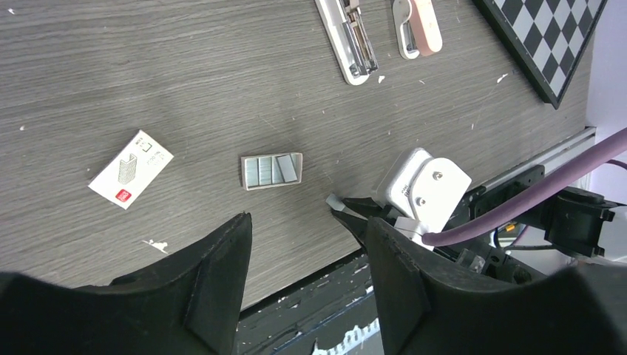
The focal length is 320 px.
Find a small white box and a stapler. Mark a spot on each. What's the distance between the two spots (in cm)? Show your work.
Small white box: at (142, 159), depth ≈ 23.8 cm
Stapler: at (347, 26), depth ≈ 29.3 cm
Offset across the image ≈ 20.3 cm
Depth offset = 29.3 - 23.8 = 5.5 cm
Total distance = √(offset across the image² + depth offset²) = √(20.3² + 5.5²) = 21.0 cm
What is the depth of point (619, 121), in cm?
61.7
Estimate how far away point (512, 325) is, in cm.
4.4
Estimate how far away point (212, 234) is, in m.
0.11
